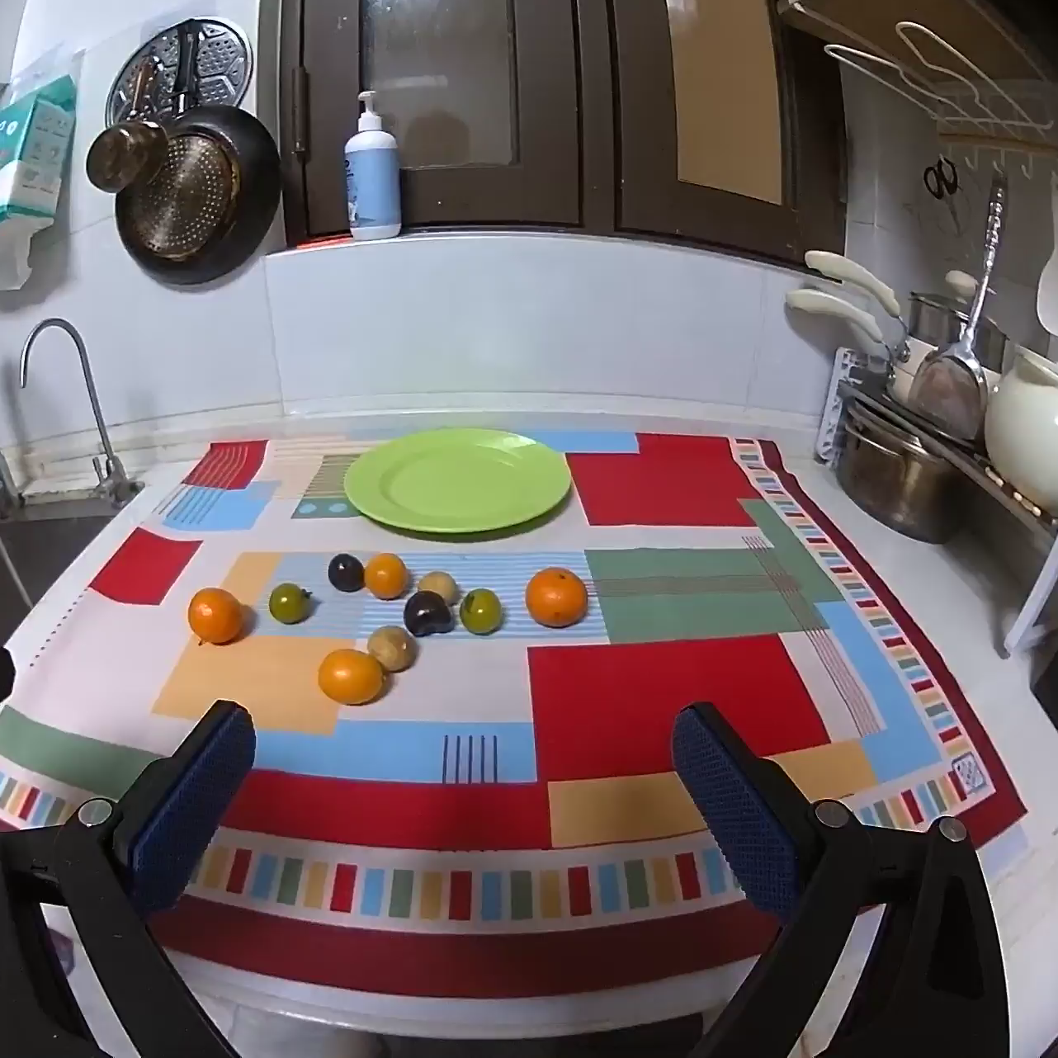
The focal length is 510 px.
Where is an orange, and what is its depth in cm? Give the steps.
Pixel: (554, 594)
Edge pixels: (525, 597), (587, 597)
Size in the image = 587 - 525 = 62 px
Real size ≈ 4.0 cm
Distance = focal length · real size / size in the image = 510 · 4.0 / 62 = 32.9 cm
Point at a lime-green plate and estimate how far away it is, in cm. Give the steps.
Pixel: (444, 479)
Edge pixels: (344, 481), (570, 481)
Size in the image = 570 - 344 = 226 px
Real size ≈ 21.6 cm
Distance = focal length · real size / size in the image = 510 · 21.6 / 226 = 48.7 cm
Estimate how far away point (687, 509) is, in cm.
46.0
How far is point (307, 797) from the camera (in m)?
0.23
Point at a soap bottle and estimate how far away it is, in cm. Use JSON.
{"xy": [370, 154], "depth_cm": 41.3}
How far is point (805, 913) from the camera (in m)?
0.04
